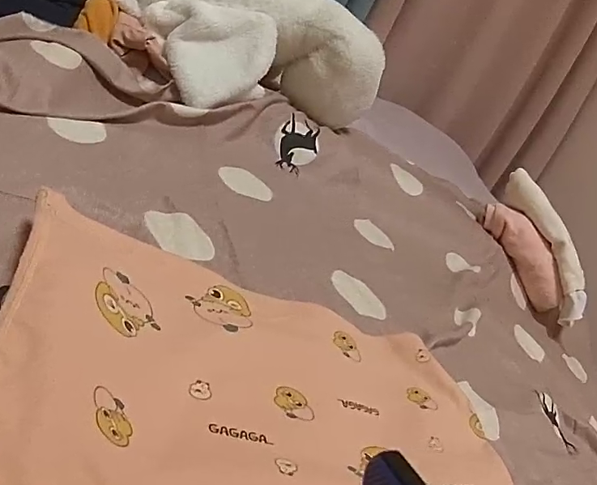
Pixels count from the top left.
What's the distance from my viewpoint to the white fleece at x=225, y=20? 61.9 cm
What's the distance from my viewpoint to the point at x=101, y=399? 19.1 cm
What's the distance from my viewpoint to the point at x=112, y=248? 26.3 cm
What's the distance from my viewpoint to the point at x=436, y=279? 65.0 cm
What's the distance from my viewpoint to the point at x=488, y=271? 78.2 cm
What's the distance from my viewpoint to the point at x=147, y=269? 28.1 cm
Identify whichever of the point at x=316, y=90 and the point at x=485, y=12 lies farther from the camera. the point at x=485, y=12
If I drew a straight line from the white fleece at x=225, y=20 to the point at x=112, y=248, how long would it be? 46.7 cm
